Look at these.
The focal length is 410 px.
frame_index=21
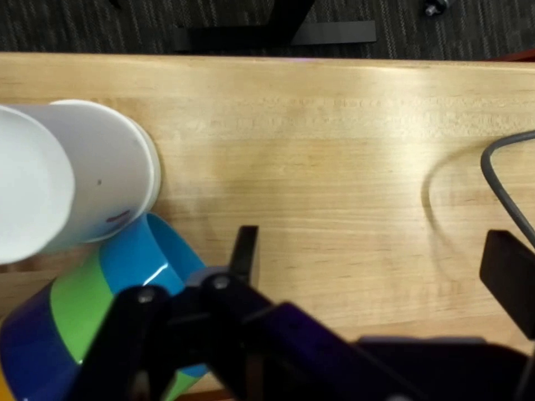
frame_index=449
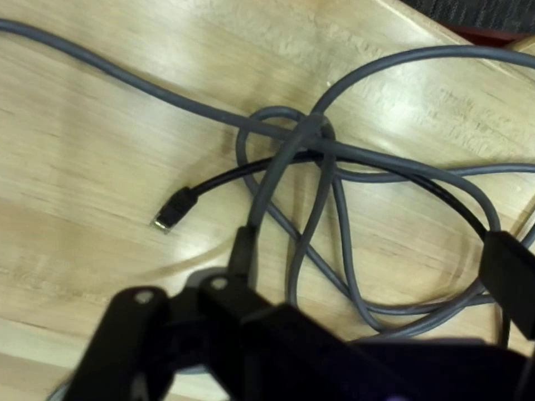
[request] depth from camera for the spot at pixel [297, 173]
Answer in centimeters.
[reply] about 24.0 centimeters
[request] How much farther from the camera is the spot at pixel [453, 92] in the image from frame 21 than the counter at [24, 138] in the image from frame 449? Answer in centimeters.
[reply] 5.2 centimeters
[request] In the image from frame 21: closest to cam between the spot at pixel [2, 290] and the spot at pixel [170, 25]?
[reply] the spot at pixel [2, 290]
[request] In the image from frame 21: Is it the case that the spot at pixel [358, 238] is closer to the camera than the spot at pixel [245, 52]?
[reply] yes
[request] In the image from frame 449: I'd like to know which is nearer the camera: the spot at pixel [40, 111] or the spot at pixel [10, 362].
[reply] the spot at pixel [40, 111]
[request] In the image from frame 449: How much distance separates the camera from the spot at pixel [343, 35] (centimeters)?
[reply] about 21.4 centimeters
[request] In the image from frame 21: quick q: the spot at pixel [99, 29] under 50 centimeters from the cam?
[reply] no
